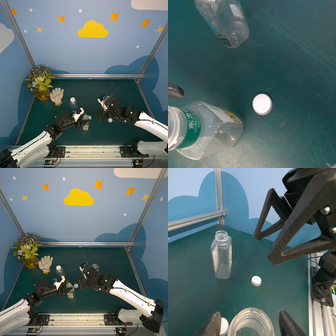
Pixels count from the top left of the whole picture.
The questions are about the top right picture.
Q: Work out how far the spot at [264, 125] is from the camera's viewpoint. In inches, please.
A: 12.3 inches
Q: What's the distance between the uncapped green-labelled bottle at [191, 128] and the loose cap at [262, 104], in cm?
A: 17.4 centimetres
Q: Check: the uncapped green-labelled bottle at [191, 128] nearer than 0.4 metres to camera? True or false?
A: true
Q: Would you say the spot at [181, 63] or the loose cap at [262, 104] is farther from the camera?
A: the spot at [181, 63]
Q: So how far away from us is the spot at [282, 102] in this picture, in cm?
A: 31.9 centimetres
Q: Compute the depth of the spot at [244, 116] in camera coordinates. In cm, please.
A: 32.5 centimetres
